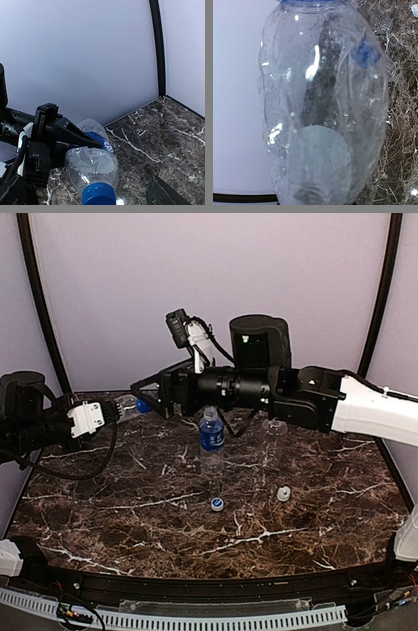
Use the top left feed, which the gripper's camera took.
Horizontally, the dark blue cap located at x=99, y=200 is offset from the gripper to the right.
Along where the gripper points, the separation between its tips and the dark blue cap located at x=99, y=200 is 1.1 cm.
